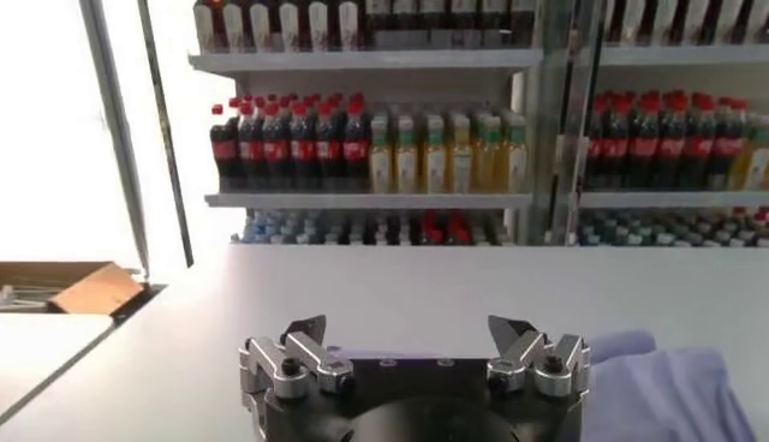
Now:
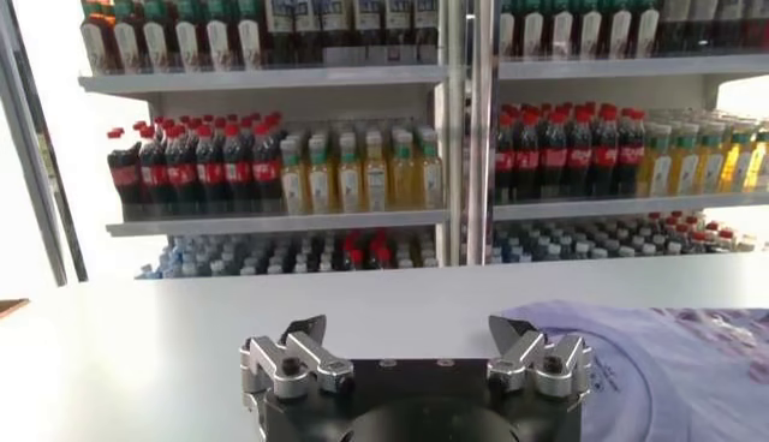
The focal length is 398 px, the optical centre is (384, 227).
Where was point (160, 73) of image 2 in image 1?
[262, 53]
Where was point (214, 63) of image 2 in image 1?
[313, 43]
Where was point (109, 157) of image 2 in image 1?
[211, 132]
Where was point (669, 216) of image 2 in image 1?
[757, 212]
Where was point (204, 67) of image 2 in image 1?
[303, 48]
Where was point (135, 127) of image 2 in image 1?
[230, 104]
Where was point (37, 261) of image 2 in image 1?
[121, 227]
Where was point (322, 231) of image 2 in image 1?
[396, 210]
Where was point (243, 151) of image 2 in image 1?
[335, 130]
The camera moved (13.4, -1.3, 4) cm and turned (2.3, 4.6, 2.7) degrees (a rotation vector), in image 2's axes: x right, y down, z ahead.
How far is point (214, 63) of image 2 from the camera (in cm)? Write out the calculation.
Match in image 1: (313, 43)
Lens distortion: small
With the camera's turn undone = (313, 43) rotated by (-2.3, -4.6, -2.7) degrees = (273, 63)
Disparity in x = 273 - 214 = 59 px
Pixels from centre = 273 - 384 = -111 px
Depth = (focal length × move right - pixels from centre × move ahead) / disparity = (398 × 13.4 - (-111) × 4) / 59 = (5333.2 - (-444)) / 59 = 5777.2 / 59 = 97.9 cm
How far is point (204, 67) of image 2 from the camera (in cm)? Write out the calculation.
Match in image 1: (303, 48)
Lens distortion: small
With the camera's turn undone = (303, 48) rotated by (-2.3, -4.6, -2.7) degrees = (263, 68)
Disparity in x = 263 - 204 = 59 px
Pixels from centre = 263 - 384 = -121 px
Depth = (focal length × move right - pixels from centre × move ahead) / disparity = (398 × 13.4 - (-121) × 4) / 59 = (5333.2 - (-484)) / 59 = 5817.2 / 59 = 98.6 cm
